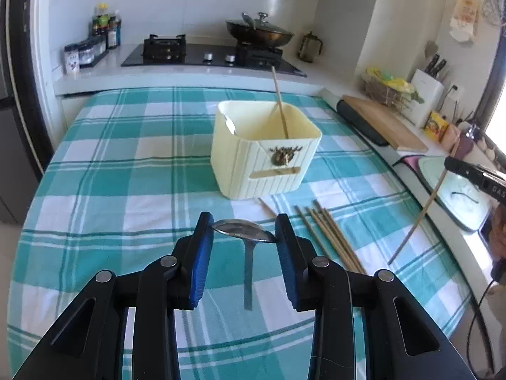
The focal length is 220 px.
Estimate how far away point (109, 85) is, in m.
0.60
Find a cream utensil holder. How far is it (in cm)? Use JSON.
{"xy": [253, 159], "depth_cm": 32.1}
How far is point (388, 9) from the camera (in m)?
0.68
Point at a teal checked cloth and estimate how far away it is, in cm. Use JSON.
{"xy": [128, 182], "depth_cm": 35.6}
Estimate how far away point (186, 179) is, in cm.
39.0
